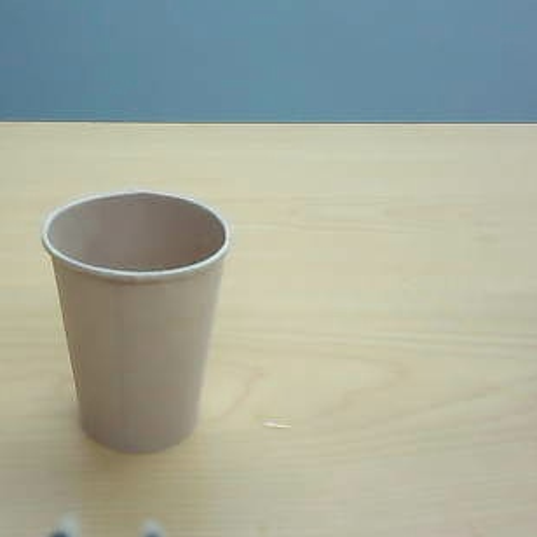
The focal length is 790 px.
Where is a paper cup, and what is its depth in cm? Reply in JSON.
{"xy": [138, 318], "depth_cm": 29.4}
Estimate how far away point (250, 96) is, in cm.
71.6
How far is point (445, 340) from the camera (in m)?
0.41
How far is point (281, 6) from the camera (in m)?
0.68
